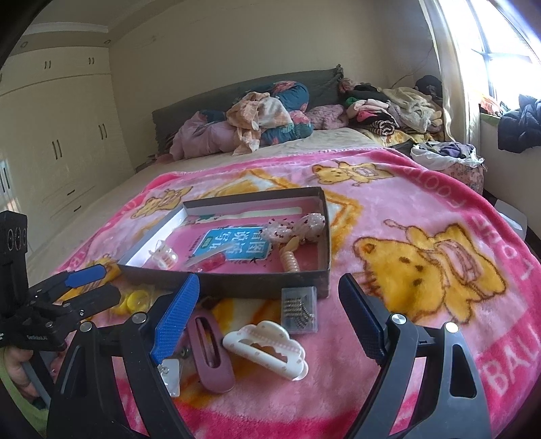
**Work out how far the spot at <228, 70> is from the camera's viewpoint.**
about 71.9in

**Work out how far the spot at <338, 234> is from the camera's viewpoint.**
about 11.2in

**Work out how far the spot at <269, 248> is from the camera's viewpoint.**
about 11.5in

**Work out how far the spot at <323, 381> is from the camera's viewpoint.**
about 5.0in

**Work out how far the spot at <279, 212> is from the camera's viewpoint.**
about 15.0in

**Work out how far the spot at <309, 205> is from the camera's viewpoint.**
about 14.9in

